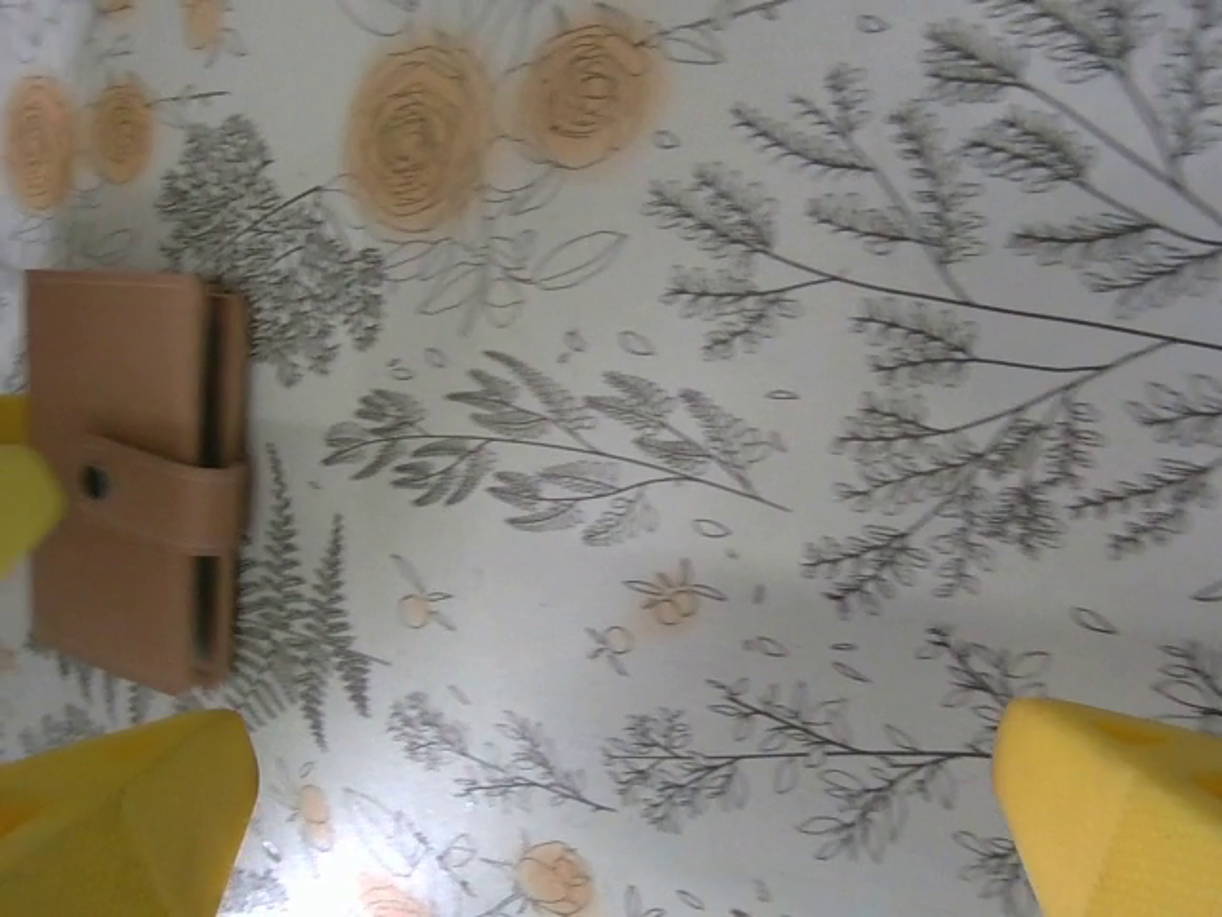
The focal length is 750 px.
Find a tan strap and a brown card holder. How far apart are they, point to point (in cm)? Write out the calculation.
Tan strap: at (184, 507), depth ≈ 17.6 cm
Brown card holder: at (138, 354), depth ≈ 18.1 cm
Difference in the image plane ≈ 4.0 cm
Depth difference = 18.1 - 17.6 = 0.5 cm
Distance = sqrt(difference in the image plane^2 + depth difference^2) = sqrt(4.0^2 + 0.5^2) = 4.0 cm
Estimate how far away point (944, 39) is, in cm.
11.3
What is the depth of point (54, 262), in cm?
22.4
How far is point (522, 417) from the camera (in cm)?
15.3
